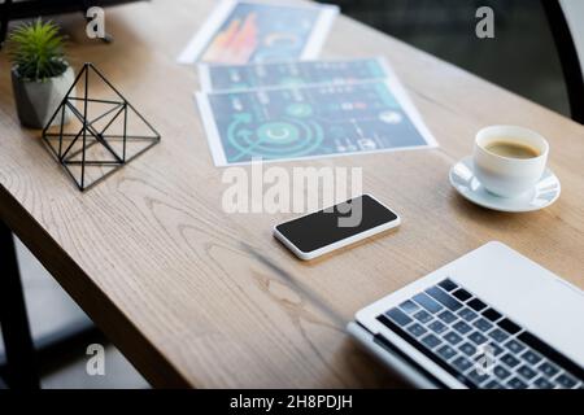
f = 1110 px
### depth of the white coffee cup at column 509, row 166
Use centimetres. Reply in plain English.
The white coffee cup at column 509, row 166 is at a depth of 131.3 centimetres.

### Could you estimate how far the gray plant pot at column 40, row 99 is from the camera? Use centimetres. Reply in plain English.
From the viewpoint of this photo, the gray plant pot at column 40, row 99 is 144.8 centimetres away.

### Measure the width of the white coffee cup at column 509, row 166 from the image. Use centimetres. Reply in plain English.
The width of the white coffee cup at column 509, row 166 is 8.7 centimetres.

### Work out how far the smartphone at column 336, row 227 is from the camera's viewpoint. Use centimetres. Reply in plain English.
Measured from the camera, the smartphone at column 336, row 227 is 129.3 centimetres away.

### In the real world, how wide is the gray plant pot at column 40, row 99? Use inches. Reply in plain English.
Edge to edge, the gray plant pot at column 40, row 99 spans 3.7 inches.

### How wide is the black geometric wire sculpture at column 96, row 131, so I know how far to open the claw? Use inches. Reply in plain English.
The estimated width of the black geometric wire sculpture at column 96, row 131 is 5.9 inches.

